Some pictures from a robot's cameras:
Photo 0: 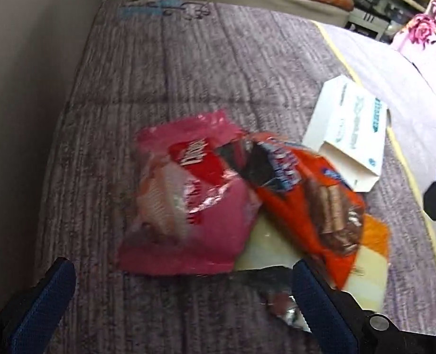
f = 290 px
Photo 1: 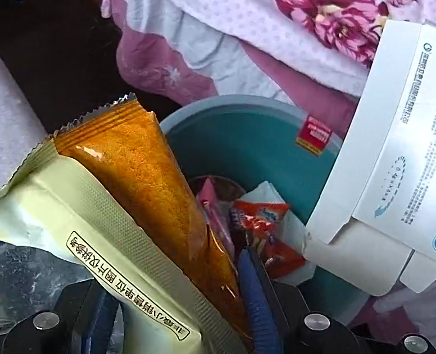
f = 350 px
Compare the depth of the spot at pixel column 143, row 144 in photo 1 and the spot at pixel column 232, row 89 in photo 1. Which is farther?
The spot at pixel column 232, row 89 in photo 1 is further.

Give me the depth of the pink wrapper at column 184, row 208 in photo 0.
It's about 141 mm away.

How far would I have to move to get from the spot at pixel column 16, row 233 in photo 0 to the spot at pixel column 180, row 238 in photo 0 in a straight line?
It's about 224 mm.

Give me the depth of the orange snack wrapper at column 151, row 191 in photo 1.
I'd say 114 mm.

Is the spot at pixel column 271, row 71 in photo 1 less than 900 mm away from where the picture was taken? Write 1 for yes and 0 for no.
1

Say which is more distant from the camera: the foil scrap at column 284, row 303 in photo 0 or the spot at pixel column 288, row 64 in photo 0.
The spot at pixel column 288, row 64 in photo 0.

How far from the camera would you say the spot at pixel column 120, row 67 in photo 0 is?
That's 253 mm.

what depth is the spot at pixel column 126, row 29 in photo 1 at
Somewhere near 545 mm.

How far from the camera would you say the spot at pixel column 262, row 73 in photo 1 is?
Close to 422 mm.

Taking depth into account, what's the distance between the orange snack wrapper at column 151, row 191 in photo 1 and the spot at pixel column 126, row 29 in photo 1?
Straight line: 520 mm.

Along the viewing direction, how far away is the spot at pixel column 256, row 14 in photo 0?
Roughly 380 mm from the viewpoint.

